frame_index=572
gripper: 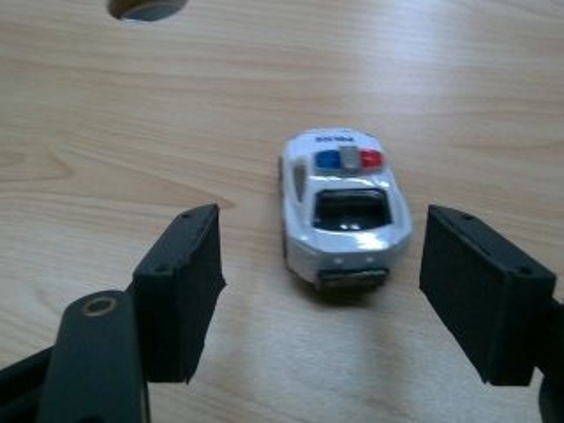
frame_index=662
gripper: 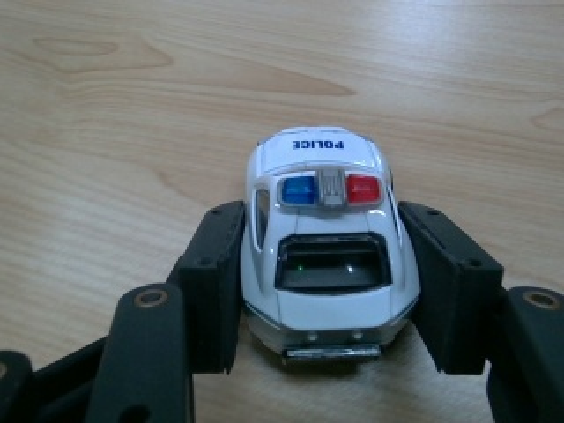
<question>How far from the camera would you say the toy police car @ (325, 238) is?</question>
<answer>2.9 inches from the camera.</answer>
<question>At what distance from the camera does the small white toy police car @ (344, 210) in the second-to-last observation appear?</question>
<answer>About 4.6 inches from the camera.</answer>
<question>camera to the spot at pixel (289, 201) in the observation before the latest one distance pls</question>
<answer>Around 4.9 inches.</answer>
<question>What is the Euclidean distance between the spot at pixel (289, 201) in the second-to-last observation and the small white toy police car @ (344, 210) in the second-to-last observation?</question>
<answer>That's roughly 0.7 inches.</answer>
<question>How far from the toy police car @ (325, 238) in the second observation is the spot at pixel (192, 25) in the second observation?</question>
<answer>About 5.0 inches.</answer>
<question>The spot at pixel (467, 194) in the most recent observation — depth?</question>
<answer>4.7 inches.</answer>
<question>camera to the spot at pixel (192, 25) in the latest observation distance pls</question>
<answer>The camera is 6.3 inches from the spot at pixel (192, 25) in the latest observation.</answer>
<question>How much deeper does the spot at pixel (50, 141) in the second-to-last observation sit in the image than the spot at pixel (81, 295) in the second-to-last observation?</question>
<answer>1.5 inches more distance.</answer>
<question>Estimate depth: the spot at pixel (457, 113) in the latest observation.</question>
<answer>I'd say 5.3 inches.</answer>
